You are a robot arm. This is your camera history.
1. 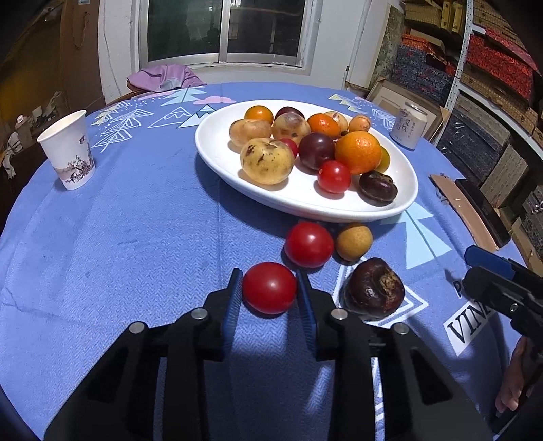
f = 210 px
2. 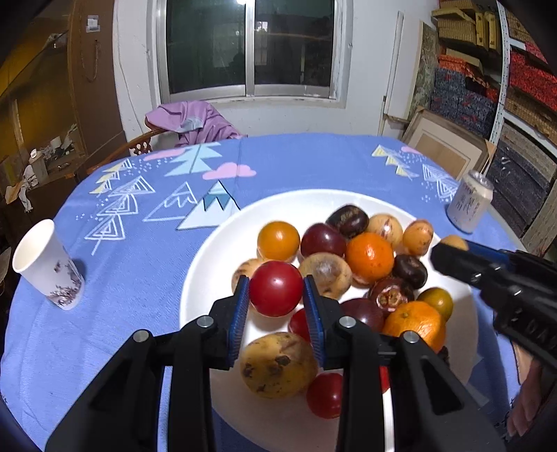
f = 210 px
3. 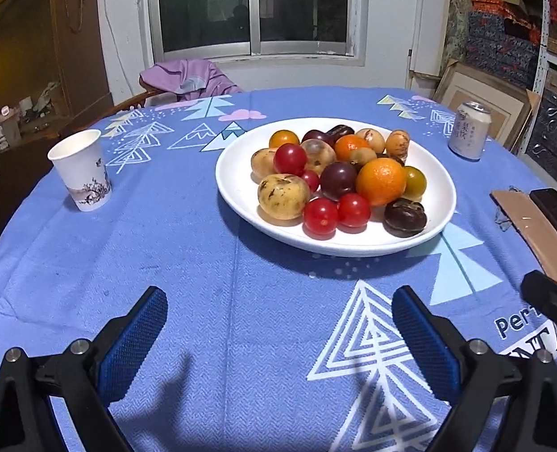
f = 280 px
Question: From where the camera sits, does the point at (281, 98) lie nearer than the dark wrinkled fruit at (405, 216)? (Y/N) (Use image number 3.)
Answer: N

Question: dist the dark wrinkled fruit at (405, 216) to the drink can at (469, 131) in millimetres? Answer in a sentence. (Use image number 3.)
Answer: The estimated distance from the drink can at (469, 131) to the dark wrinkled fruit at (405, 216) is 268 mm.

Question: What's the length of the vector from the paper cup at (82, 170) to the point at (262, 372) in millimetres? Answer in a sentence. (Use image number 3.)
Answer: The vector from the paper cup at (82, 170) to the point at (262, 372) has a length of 274 mm.

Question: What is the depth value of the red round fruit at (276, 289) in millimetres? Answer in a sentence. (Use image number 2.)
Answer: The camera's distance to the red round fruit at (276, 289) comes out to 108 mm.

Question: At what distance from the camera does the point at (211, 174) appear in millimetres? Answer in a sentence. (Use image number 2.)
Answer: The point at (211, 174) lies at roughly 337 mm from the camera.

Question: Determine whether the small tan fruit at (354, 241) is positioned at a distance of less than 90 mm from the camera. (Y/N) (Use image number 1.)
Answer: N

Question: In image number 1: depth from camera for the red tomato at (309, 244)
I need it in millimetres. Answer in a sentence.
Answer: The camera's distance to the red tomato at (309, 244) comes out to 130 mm.

